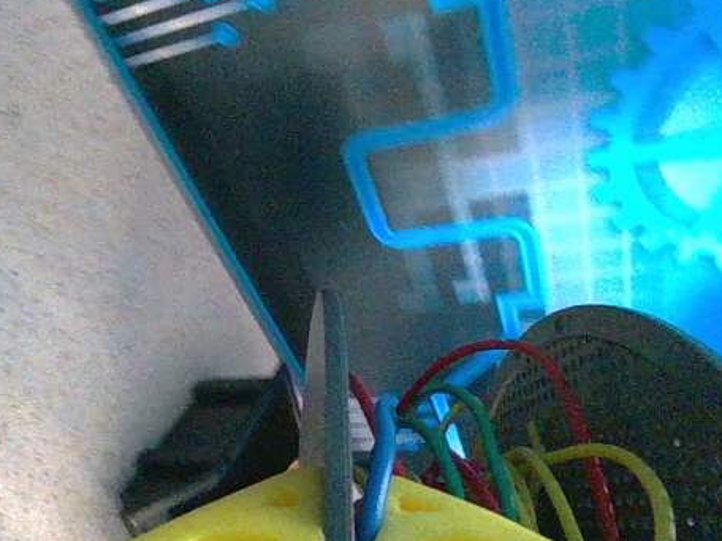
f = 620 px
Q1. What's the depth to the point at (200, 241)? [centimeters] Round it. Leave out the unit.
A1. 57

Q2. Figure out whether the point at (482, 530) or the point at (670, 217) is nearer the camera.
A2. point at (482, 530)

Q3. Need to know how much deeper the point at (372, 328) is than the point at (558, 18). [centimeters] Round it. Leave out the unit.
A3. 26

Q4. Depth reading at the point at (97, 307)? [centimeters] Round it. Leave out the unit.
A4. 43

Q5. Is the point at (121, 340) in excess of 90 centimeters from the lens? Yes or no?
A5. no

